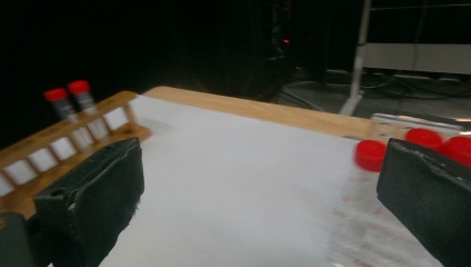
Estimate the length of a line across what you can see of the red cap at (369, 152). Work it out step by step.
True size ≈ 2.0 cm
Edge pixels: (365, 169), (373, 140)
Apparent size = √((373 - 365)² + (169 - 140)²) = 30 px
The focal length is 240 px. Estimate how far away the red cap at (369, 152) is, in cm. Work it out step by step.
Depth = focal length × true size / apparent size = 240 × 2.0 / 30 = 16.0 cm
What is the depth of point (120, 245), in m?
0.264
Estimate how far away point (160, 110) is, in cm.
53.0
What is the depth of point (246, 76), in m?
1.609
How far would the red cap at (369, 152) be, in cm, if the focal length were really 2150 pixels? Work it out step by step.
Depth = focal length × true size / apparent size = 2150 × 2.0 / 30 = 143.3 cm
